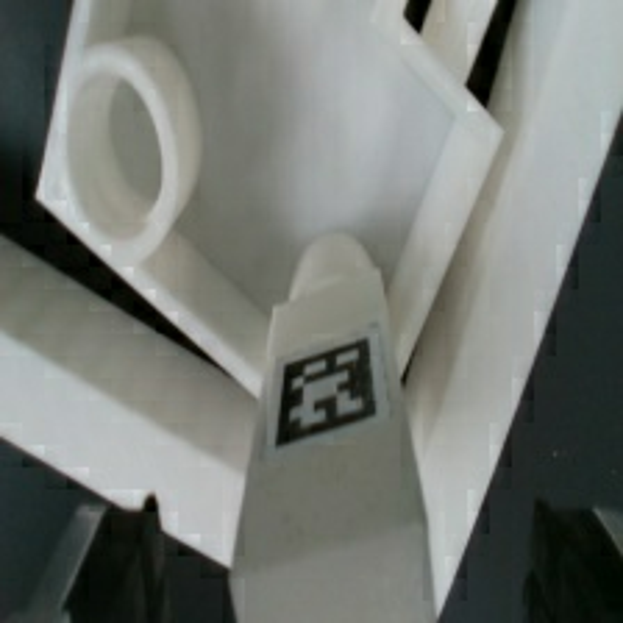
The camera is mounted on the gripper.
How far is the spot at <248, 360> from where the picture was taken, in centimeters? 12.9 centimeters from the camera.
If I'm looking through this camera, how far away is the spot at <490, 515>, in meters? It's 0.170 meters away.
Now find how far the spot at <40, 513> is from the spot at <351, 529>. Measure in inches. Roughly 6.3 inches in a straight line.
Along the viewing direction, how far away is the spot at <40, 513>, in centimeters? Depth: 17.5 centimeters.
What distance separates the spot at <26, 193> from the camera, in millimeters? Roughly 148 millimeters.
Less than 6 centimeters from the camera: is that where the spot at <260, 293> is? no
